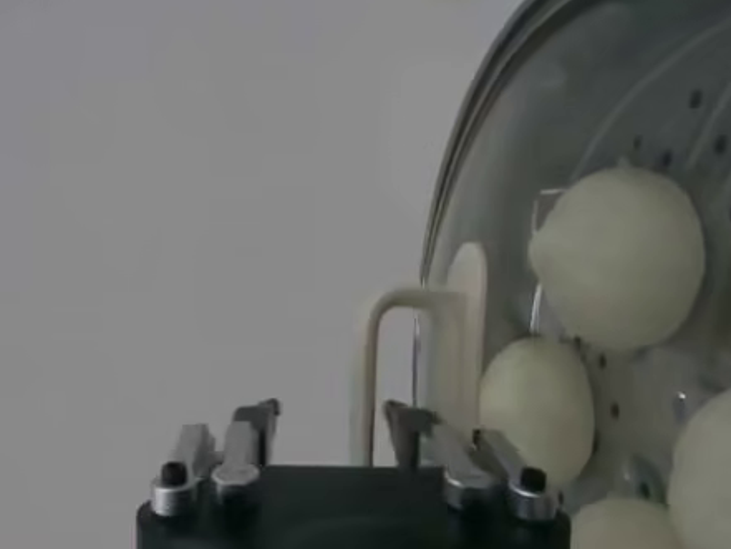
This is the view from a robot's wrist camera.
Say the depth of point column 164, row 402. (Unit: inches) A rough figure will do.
Roughly 21 in
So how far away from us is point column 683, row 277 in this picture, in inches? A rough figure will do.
Roughly 9 in
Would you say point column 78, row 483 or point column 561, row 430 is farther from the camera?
Point column 78, row 483
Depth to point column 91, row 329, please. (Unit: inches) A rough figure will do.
Roughly 21 in
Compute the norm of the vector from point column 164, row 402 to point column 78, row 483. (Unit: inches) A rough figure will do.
Roughly 5 in
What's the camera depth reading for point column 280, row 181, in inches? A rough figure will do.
Roughly 21 in
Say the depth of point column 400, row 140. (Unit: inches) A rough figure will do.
Roughly 21 in
